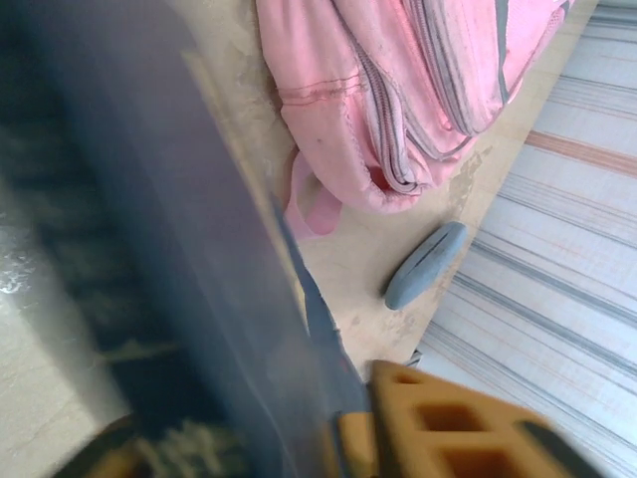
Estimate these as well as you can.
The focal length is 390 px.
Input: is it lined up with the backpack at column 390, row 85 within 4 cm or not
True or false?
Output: false
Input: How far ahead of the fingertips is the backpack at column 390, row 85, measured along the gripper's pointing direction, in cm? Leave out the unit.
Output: 14.7
